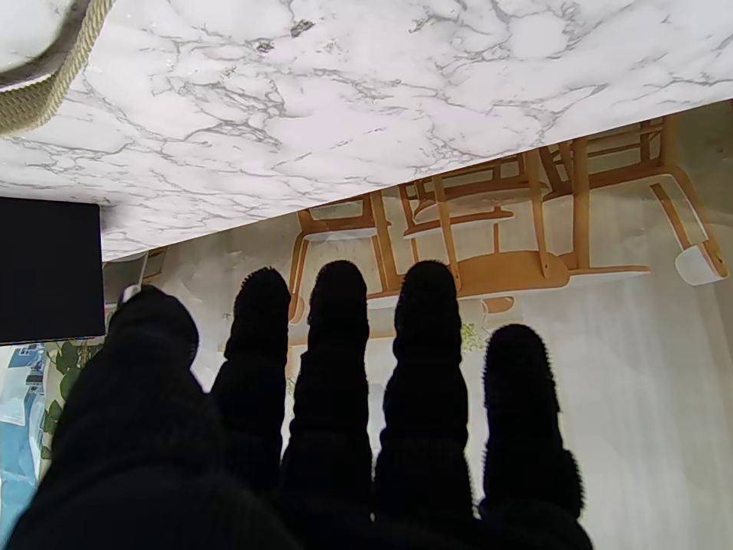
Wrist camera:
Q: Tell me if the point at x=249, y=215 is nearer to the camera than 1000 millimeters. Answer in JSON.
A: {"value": true}
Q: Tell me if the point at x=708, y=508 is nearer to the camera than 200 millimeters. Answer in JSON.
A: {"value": false}
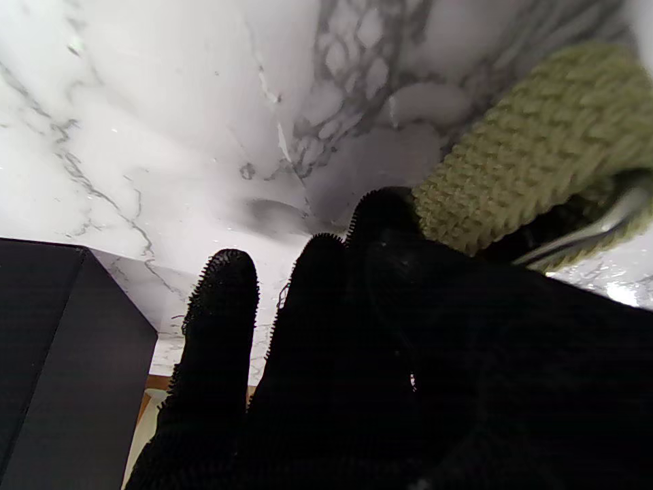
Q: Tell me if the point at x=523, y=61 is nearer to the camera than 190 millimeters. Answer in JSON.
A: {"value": true}
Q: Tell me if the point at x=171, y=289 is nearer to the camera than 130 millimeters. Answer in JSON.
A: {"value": false}
